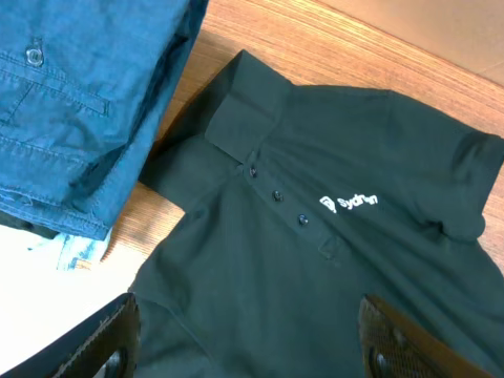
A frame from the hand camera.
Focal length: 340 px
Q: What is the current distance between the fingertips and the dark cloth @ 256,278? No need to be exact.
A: ~28cm
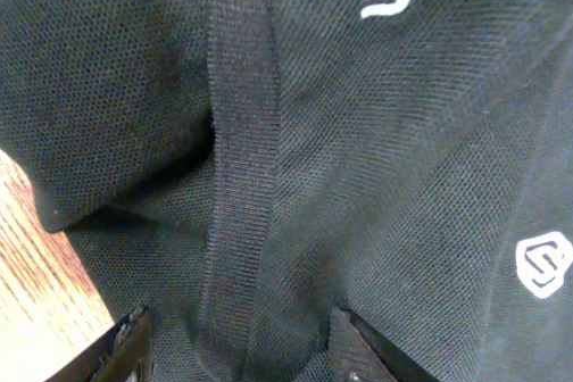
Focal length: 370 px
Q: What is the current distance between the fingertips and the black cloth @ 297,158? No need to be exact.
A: ~5cm
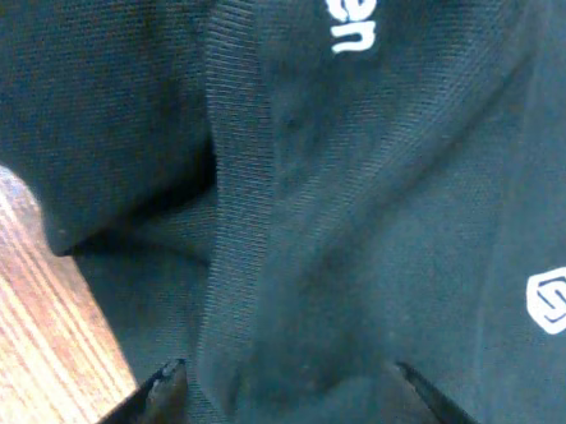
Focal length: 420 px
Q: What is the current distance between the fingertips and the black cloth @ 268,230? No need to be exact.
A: ~3cm
